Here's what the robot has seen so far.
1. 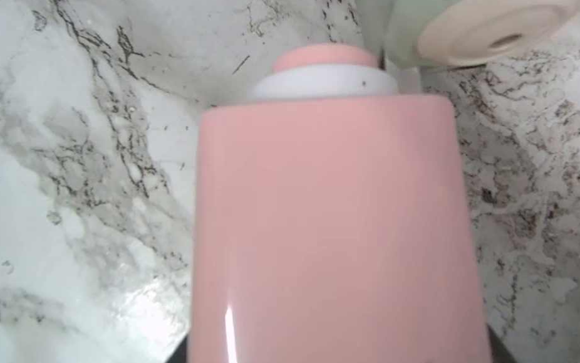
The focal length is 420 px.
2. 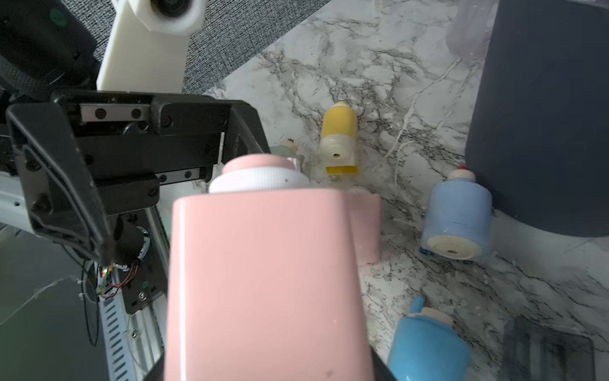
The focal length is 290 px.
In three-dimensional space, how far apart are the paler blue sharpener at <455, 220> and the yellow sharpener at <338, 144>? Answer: 0.156 metres
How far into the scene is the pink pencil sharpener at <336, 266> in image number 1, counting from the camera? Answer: 0.074 metres
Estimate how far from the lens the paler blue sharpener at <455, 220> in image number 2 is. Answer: 0.296 metres
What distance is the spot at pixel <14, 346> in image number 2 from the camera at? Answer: 0.426 metres
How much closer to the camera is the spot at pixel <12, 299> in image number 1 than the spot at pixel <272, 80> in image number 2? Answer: 0.435 metres
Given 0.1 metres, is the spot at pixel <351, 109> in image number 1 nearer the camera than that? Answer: Yes
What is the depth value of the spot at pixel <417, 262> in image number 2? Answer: 0.368 metres
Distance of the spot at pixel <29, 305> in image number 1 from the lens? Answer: 0.179 metres
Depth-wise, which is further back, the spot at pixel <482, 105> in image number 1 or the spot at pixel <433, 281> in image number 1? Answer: The spot at pixel <482, 105> in image number 1
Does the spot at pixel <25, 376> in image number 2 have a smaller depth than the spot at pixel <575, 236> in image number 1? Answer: No
